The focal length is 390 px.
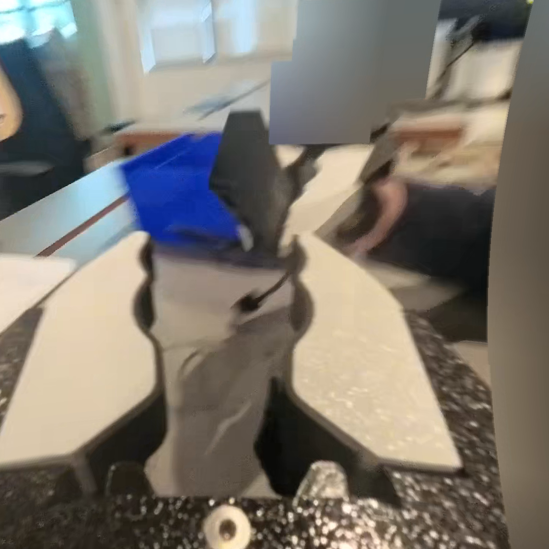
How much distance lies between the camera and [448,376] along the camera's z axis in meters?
0.08

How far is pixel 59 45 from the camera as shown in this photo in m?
3.49

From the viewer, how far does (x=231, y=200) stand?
139 mm

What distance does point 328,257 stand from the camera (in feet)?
0.38

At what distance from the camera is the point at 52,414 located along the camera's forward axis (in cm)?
6.4

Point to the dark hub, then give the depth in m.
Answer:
(246,175), 0.136 m

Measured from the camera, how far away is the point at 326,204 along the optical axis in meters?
0.19

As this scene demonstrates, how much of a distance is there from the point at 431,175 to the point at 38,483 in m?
0.74

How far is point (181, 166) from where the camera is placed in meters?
0.61

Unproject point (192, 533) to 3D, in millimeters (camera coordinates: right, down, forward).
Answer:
(-11, 33, 50)

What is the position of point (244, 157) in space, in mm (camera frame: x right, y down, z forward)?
(-11, -41, 132)

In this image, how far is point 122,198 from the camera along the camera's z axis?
661 millimetres
